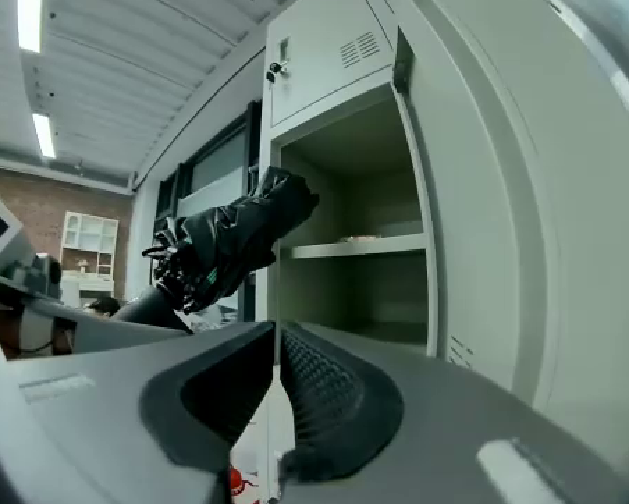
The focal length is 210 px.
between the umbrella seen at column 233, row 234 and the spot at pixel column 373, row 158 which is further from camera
The spot at pixel column 373, row 158
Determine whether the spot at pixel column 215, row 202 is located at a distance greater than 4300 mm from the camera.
No
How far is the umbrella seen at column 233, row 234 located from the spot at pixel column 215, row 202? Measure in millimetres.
Roughly 1900 mm
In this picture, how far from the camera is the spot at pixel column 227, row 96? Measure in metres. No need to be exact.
Roughly 1.39 m
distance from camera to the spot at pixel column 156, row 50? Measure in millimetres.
Roughly 900 mm
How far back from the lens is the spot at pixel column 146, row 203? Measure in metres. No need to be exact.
Roughly 2.64 m
